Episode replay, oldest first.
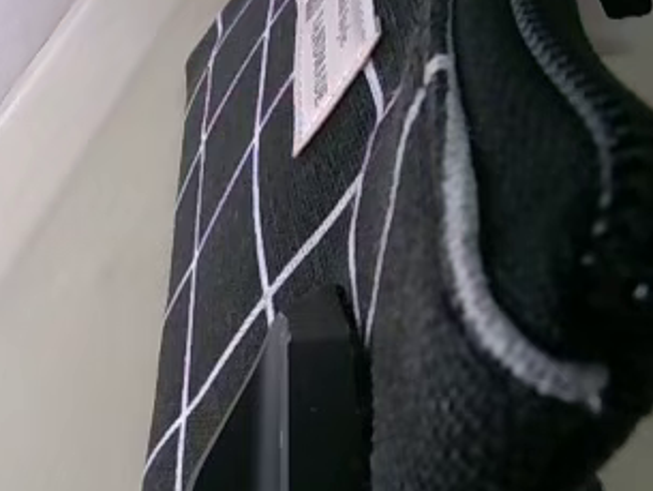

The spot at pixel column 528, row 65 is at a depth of 7cm.
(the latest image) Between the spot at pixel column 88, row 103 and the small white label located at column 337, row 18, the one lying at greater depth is the spot at pixel column 88, row 103.
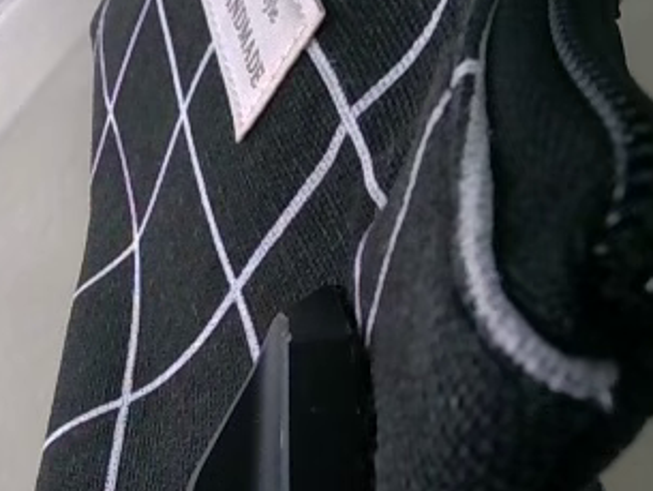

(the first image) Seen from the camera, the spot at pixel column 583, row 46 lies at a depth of 7cm.
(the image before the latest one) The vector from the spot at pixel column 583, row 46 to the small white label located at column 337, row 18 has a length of 9cm.
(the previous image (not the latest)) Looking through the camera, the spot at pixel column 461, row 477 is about 6cm away.
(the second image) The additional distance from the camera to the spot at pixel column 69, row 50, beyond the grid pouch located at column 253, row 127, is 13cm.
